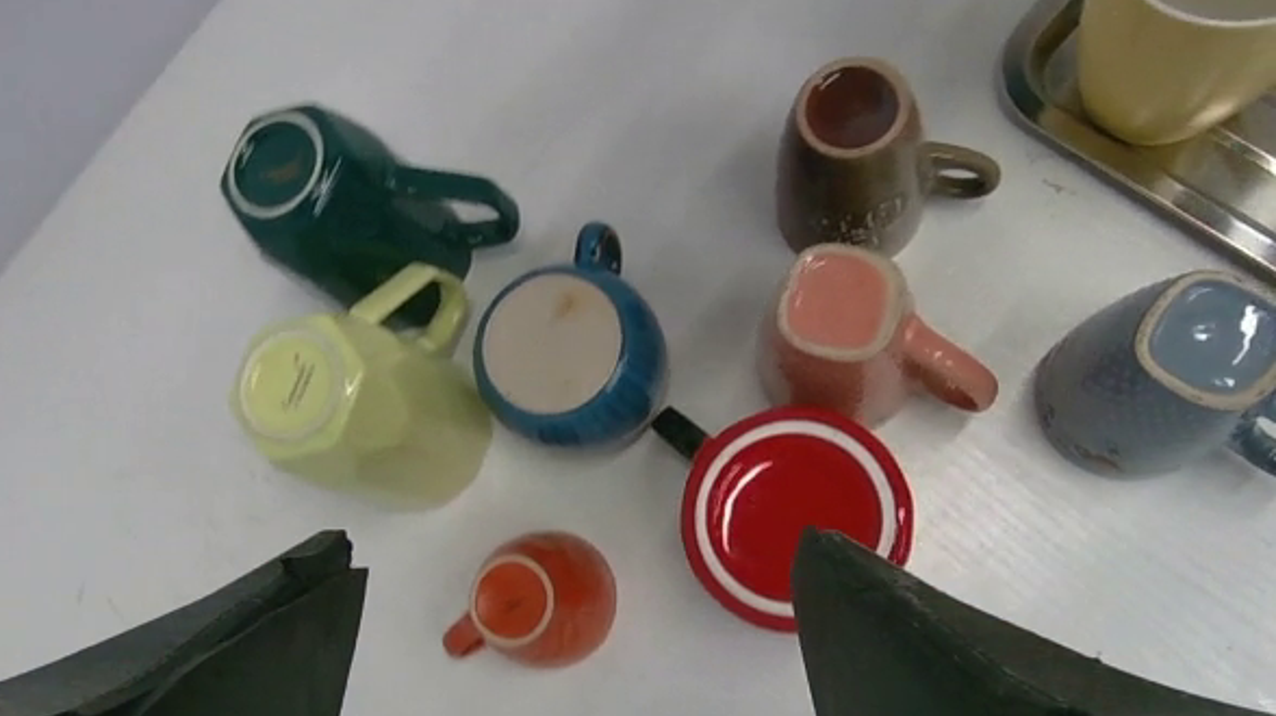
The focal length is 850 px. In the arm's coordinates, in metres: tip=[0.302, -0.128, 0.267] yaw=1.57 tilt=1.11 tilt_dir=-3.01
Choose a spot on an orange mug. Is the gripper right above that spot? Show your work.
Orange mug: at (541, 606)
Spot straight below the gripper: (703, 588)
Offset right in the image ≈ -0.071 m
Offset up in the image ≈ -0.005 m
Image right, in the arm's axes = (cos(yaw), sin(yaw)) = (cos(1.57), sin(1.57)) = (0.001, 1.000)
Image up, in the arm's axes = (-sin(yaw), cos(yaw)) = (-1.000, 0.001)
Move = offset right * image right + offset up * image up = -0.071 * (0.001, 1.000) + (-0.005) * (-1.000, 0.001) = (0.005, -0.071) m
Target = tip + move = (0.302, -0.128) + (0.005, -0.071) = (0.307, -0.199) m
Length of the move = sqrt(0.005^2 + (-0.071)^2) = 0.071 m
Lined up (within 0.02 m)? 0.071 >= 0.02, so no
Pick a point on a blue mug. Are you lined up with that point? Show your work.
Blue mug: at (569, 341)
Spot straight below the gripper: (703, 588)
Offset right in the image ≈ -0.055 m
Offset up in the image ≈ 0.104 m
Image right, in the arm's axes = (cos(yaw), sin(yaw)) = (cos(1.57), sin(1.57)) = (0.001, 1.000)
Image up, in the arm's axes = (-sin(yaw), cos(yaw)) = (-1.000, 0.001)
Move = offset right * image right + offset up * image up = -0.055 * (0.001, 1.000) + 0.104 * (-1.000, 0.001) = (-0.104, -0.055) m
Target = tip + move = (0.302, -0.128) + (-0.104, -0.055) = (0.198, -0.183) m
Length of the move = sqrt((-0.104)^2 + (-0.055)^2) = 0.118 m
Lined up (within 0.02 m)? 0.118 >= 0.02, so no
